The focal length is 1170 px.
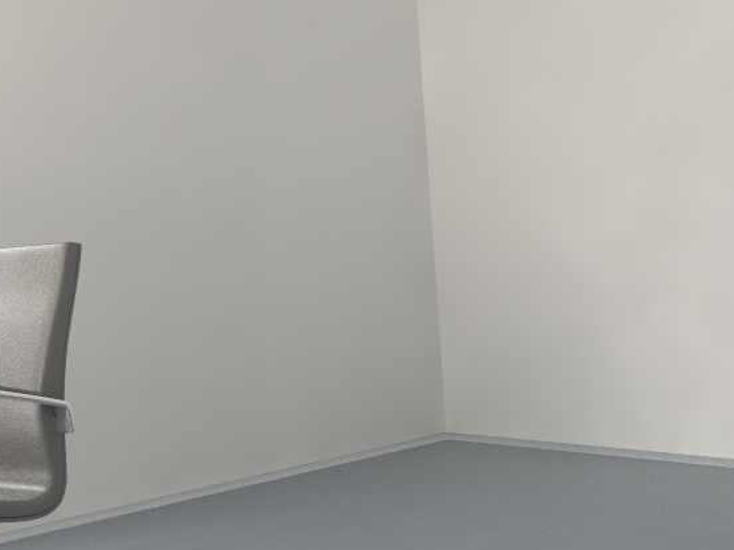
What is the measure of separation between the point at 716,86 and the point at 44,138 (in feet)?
8.76

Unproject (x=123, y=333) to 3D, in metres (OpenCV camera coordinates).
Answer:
(-0.97, 0.24, 4.63)

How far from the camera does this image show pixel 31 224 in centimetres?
435

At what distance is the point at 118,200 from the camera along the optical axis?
463 centimetres

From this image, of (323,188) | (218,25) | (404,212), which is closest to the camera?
(218,25)

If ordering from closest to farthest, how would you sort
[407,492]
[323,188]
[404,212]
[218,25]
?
[407,492] → [218,25] → [323,188] → [404,212]

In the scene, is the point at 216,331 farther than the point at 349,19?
No

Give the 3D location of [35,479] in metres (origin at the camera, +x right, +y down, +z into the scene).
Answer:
(-0.74, 0.45, 2.55)

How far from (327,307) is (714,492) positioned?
1875mm

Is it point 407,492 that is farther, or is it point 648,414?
point 648,414

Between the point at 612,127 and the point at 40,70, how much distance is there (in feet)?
8.00

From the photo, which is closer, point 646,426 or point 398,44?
point 646,426

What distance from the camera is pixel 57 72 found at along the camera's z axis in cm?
446

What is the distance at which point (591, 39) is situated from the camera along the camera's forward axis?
206 inches

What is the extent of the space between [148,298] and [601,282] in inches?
78.4

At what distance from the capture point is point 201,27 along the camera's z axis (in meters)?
4.96

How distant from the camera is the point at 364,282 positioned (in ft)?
18.4

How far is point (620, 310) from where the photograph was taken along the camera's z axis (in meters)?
5.21

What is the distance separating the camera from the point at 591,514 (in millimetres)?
4178

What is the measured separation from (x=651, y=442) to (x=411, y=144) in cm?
183

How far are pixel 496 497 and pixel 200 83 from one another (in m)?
2.09

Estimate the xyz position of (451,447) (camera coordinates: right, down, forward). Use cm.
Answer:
(40, 83, 569)

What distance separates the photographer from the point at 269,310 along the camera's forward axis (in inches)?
204
